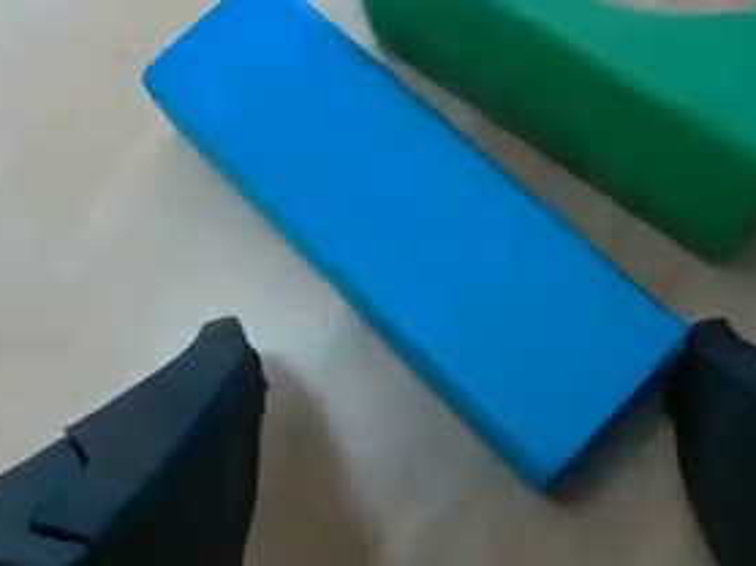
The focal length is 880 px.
Prompt: If the photo were rotated 180 degrees, would the green arch block at 673,102 be to the right or left of the long blue block at 501,306?
Response: Left

Prompt: With image x growing to the right, if the target is the long blue block at 501,306 and the gripper is at the green arch block at 673,102, is the error (target x minus gripper x) negative or positive?
Response: Negative

